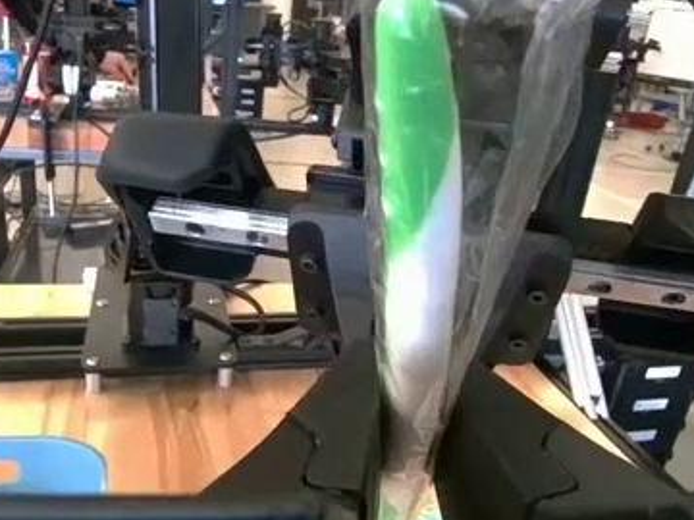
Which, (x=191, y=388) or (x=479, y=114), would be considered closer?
(x=479, y=114)

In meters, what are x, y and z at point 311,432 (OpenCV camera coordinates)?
(-0.004, 0.020, 0.071)

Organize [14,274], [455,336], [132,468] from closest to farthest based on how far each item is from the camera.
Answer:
1. [455,336]
2. [132,468]
3. [14,274]

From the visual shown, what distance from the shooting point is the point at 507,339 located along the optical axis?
0.176 m

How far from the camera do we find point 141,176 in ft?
0.572

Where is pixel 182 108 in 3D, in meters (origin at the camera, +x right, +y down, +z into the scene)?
(-0.123, -0.113, 0.466)

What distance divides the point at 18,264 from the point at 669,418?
2.189 m

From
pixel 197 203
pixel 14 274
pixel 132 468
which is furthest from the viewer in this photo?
pixel 14 274

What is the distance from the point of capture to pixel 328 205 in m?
0.171

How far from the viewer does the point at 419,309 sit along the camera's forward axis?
0.267 ft

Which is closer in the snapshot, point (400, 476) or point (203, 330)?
point (400, 476)

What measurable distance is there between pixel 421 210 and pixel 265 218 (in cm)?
12.0

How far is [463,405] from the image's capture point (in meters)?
0.081

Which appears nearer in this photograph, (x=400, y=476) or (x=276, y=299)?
(x=400, y=476)

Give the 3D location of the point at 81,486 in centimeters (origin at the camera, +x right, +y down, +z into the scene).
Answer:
(-14.0, 11.9, 32.4)

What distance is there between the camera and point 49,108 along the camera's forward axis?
4.746ft

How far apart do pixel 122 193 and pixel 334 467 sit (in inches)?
5.64

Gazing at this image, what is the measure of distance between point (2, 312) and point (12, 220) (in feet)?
6.611

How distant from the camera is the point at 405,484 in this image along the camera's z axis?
0.090 m

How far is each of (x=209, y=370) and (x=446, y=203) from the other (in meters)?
0.482

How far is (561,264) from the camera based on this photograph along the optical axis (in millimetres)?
159

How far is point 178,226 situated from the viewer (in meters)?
0.193
